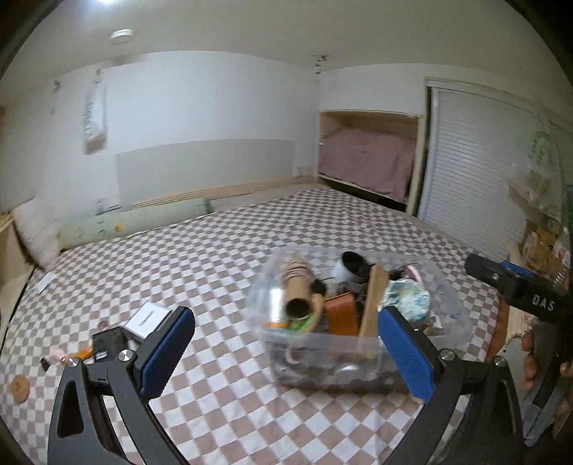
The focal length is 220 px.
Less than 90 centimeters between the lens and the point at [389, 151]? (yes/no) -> no
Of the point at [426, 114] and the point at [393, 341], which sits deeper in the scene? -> point at [426, 114]
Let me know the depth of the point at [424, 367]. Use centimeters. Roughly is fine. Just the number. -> 6
